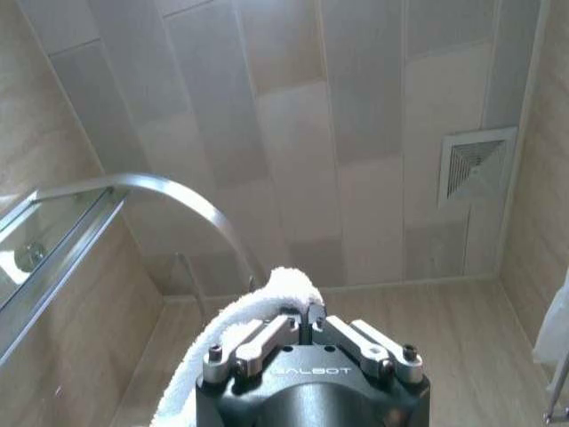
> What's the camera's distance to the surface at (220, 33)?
Depth: 109.1 cm.
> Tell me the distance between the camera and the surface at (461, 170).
About 121.6 cm from the camera.
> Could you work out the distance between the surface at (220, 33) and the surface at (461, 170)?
It comes to 106.1 cm.
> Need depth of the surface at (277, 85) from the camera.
That's 115.4 cm.
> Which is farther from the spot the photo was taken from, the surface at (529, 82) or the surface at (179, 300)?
The surface at (179, 300) lies farther out.
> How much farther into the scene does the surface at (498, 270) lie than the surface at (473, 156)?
The surface at (498, 270) is farther by 23.1 cm.
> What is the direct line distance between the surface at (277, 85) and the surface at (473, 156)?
About 82.6 cm apart.
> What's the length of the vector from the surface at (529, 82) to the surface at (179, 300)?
Straight line: 190.0 cm.
